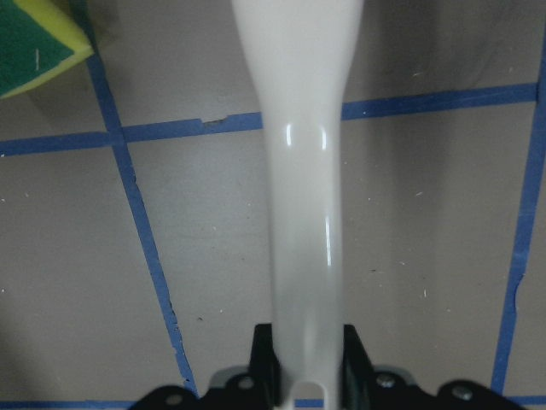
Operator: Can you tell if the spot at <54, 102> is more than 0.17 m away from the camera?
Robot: yes
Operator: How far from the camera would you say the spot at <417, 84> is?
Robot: 0.214 m
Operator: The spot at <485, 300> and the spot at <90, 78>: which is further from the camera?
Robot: the spot at <485, 300>
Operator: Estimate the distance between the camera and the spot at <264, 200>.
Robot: 0.252 m
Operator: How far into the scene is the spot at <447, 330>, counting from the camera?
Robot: 0.284 m
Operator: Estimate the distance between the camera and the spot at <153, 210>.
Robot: 0.262 m
